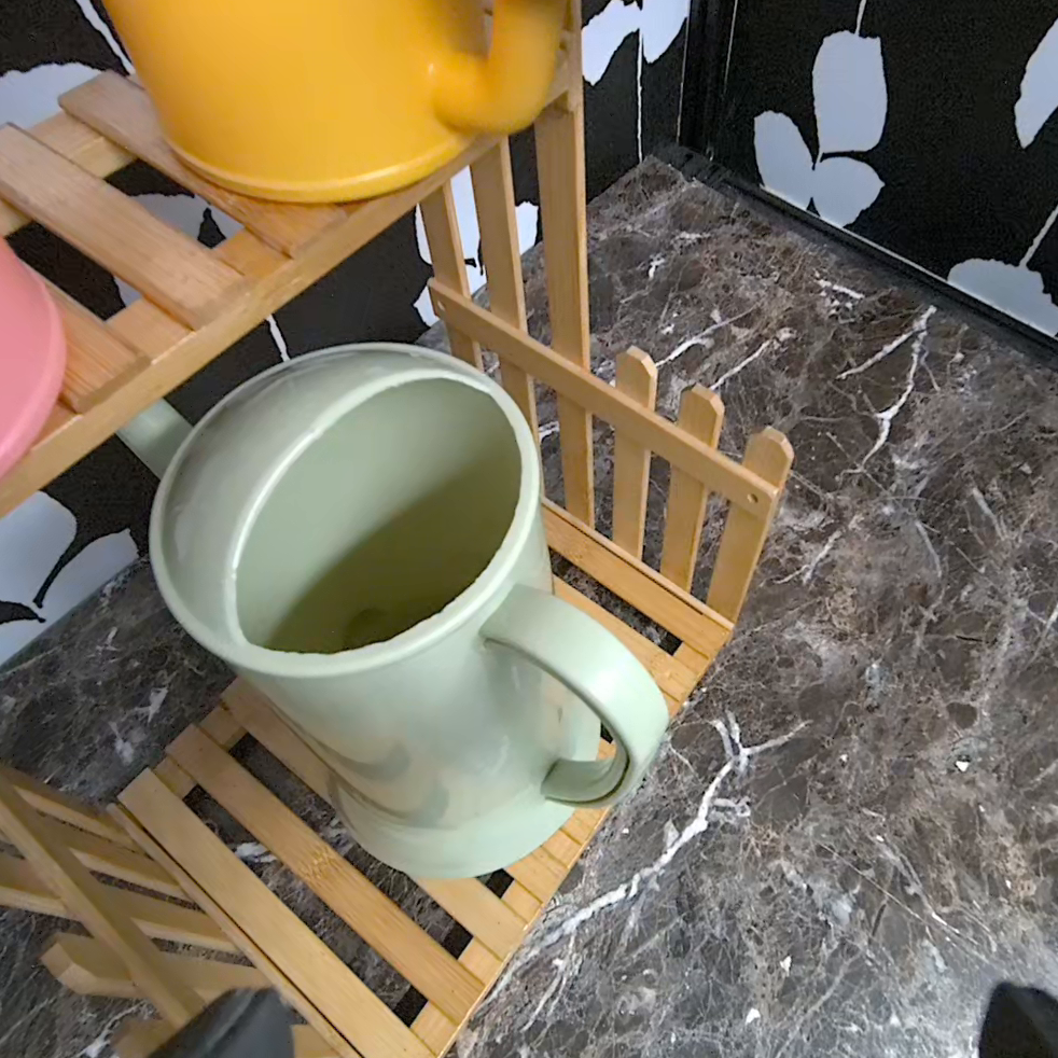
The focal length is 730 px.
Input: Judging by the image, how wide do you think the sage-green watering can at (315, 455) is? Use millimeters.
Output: 89 mm
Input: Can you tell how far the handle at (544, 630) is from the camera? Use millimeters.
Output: 203 mm
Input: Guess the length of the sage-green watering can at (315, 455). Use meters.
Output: 0.226 m
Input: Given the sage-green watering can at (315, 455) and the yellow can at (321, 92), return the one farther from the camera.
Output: The sage-green watering can
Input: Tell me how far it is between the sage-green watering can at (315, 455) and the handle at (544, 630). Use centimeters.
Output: 8.3 cm
